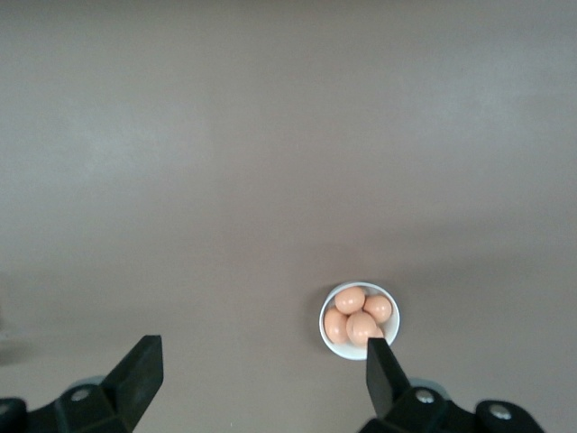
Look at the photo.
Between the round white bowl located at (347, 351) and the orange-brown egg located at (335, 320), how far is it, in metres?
0.051 metres
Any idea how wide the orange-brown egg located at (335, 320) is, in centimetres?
3.2 centimetres
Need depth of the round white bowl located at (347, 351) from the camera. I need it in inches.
20.3 inches
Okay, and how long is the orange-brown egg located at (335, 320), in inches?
2.0 inches
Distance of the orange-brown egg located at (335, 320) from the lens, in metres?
0.510 metres
